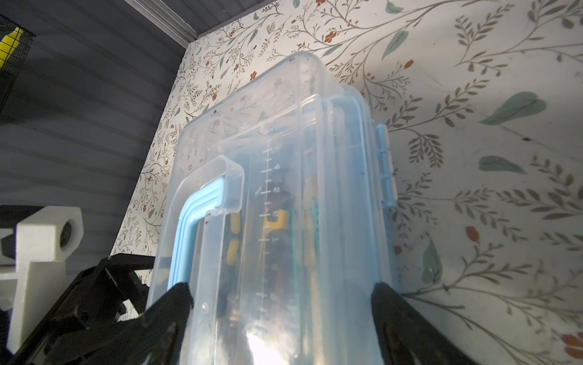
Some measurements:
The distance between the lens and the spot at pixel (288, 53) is 31.5 centimetres.
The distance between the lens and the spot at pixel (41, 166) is 49.9 centimetres.
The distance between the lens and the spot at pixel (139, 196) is 56.5 centimetres.
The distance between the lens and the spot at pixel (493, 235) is 13.5 centimetres.
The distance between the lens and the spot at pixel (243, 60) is 39.7 centimetres.
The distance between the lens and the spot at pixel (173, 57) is 65.0 centimetres.
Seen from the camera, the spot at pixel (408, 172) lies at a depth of 17.5 centimetres.
